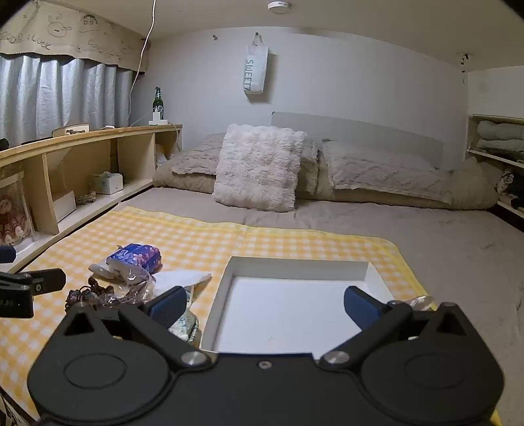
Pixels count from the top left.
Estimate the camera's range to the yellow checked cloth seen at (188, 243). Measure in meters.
Approximately 0.671 m

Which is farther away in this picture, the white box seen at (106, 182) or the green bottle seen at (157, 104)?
The green bottle

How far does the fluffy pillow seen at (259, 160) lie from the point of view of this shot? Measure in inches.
Approximately 37.3 in

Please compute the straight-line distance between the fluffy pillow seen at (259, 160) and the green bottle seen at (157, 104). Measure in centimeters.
Approximately 86.8 cm

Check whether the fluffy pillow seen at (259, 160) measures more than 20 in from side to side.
No

